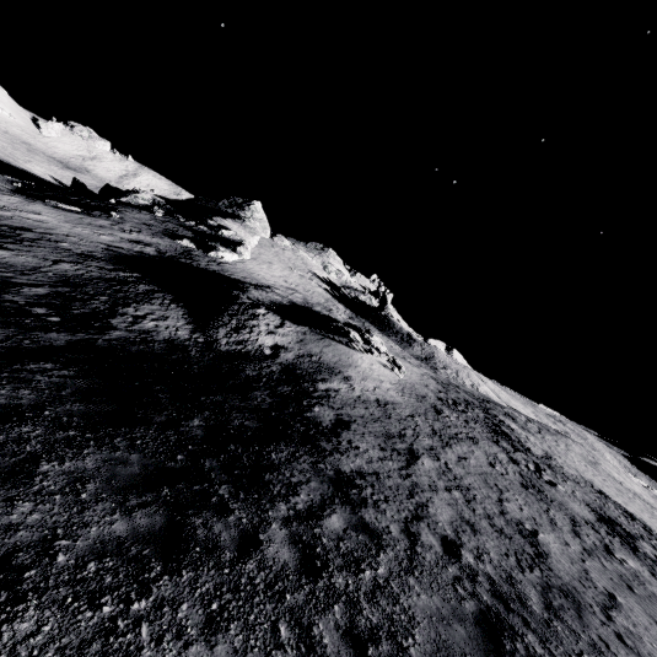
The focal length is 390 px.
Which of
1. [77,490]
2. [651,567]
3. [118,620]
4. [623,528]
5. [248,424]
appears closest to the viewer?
[118,620]

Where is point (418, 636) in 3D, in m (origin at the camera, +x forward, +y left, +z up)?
(5.60, -1.25, -4.35)

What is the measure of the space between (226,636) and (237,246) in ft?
165

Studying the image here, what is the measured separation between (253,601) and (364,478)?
610cm

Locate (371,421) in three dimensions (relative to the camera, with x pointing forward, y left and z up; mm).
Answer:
(16603, -1764, -3926)

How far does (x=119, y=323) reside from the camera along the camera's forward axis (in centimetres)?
1630

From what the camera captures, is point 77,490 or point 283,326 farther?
point 283,326

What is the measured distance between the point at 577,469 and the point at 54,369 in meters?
30.2

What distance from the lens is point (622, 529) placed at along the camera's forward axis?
1734 cm

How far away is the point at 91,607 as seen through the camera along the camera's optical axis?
3896 millimetres

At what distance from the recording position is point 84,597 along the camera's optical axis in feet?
13.0

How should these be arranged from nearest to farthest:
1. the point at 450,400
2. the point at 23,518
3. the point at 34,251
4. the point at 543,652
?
the point at 23,518, the point at 543,652, the point at 34,251, the point at 450,400

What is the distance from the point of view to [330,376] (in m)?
20.8

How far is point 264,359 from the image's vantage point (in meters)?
19.8

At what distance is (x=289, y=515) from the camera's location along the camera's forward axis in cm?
725

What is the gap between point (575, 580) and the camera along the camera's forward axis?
1019cm

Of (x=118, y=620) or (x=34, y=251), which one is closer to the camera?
(x=118, y=620)

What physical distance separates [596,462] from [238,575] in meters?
38.8

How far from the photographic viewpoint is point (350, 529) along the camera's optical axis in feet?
25.3

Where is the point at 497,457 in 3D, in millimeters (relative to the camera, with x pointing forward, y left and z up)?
(19489, -8166, -6264)

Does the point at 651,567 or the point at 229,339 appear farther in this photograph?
the point at 229,339

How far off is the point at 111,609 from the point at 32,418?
4.66 metres

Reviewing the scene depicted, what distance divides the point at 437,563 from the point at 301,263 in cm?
6629
